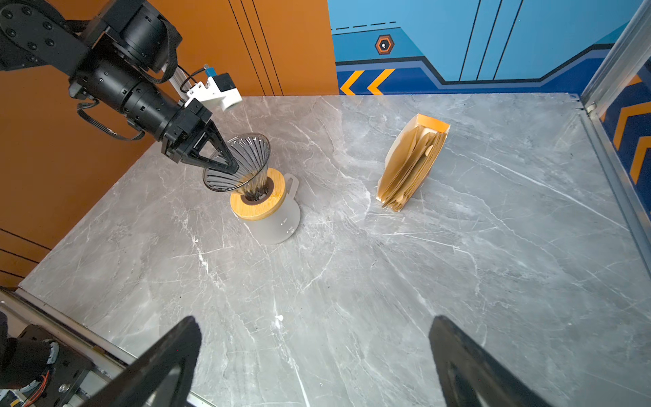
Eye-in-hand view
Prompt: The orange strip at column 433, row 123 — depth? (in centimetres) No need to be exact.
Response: 38 centimetres

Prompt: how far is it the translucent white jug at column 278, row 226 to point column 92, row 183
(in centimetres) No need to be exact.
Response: 64 centimetres

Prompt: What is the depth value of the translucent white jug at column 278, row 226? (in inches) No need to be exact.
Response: 16 inches

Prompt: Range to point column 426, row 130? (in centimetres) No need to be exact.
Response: 38 centimetres

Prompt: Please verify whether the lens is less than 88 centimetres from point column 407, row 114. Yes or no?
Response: yes

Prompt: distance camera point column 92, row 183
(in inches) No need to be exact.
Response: 26 inches

